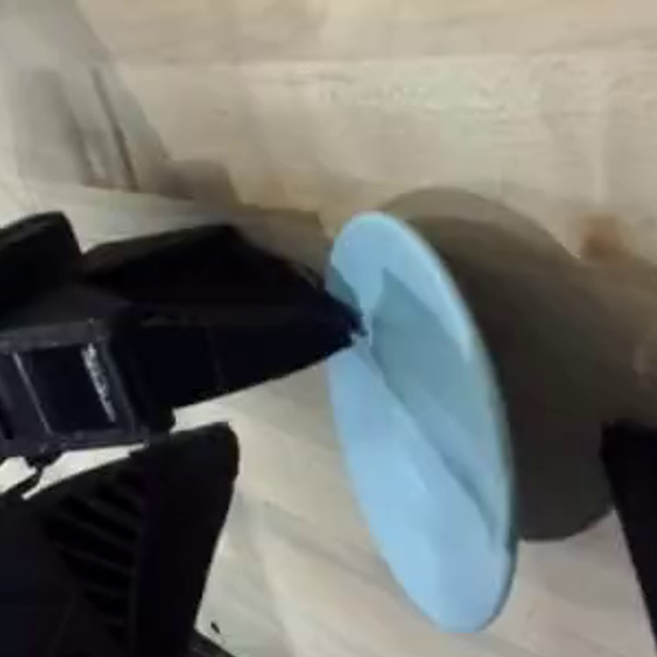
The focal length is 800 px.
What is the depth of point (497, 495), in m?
0.176
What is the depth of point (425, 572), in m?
0.229
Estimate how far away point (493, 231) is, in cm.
20.3
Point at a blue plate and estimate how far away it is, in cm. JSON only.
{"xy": [416, 403], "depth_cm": 22.0}
